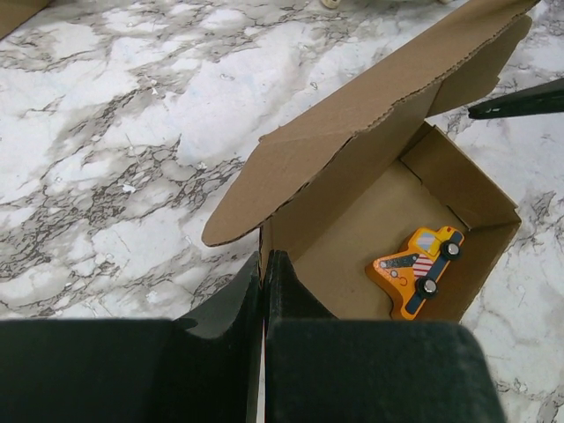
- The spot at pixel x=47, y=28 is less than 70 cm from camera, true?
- Yes
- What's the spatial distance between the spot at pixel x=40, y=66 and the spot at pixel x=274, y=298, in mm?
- About 286 mm apart.
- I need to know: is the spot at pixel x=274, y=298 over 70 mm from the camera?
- Yes
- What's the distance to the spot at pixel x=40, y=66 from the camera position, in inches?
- It's about 10.3 in away.
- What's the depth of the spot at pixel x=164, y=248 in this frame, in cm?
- Looks like 23.9 cm.
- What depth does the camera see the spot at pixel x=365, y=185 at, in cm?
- It's 27.5 cm away.
